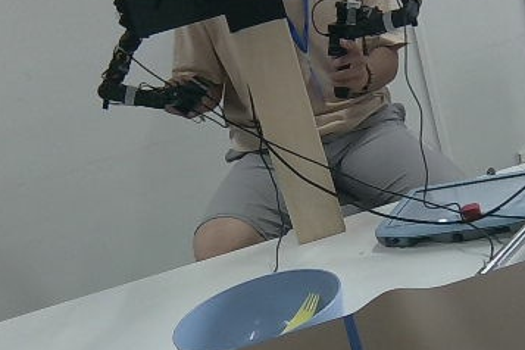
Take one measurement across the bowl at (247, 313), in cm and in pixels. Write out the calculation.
Real size ≈ 19.5 cm
Edges: (173, 337), (340, 284)
Size in pixels = √((340 - 173)² + (337 - 284)²) = 175 px
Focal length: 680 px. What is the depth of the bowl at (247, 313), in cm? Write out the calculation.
Distance = focal length · real size / size in pixels = 680 · 19.5 / 175 = 75.8 cm
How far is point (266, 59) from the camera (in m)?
1.17
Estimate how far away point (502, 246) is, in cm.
97.5
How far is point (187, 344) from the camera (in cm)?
76.1
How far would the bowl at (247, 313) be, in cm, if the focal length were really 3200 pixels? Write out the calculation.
Distance = focal length · real size / size in pixels = 3200 · 19.5 / 175 = 356.6 cm
